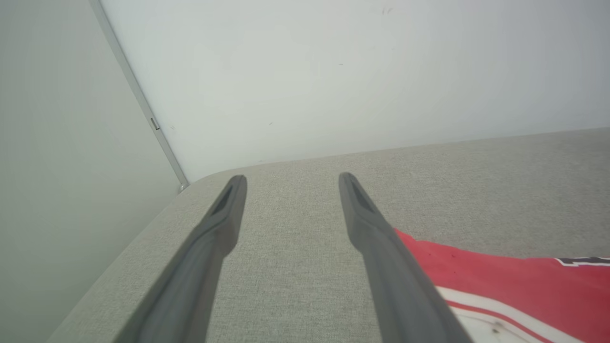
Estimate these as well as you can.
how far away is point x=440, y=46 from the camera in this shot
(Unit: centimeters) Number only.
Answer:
51.1
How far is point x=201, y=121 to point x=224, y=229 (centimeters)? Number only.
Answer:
69.0
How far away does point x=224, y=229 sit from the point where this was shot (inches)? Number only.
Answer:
3.1
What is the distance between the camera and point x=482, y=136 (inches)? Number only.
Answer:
23.2
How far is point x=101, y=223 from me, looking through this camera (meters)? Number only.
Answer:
0.527
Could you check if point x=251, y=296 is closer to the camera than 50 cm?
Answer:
yes
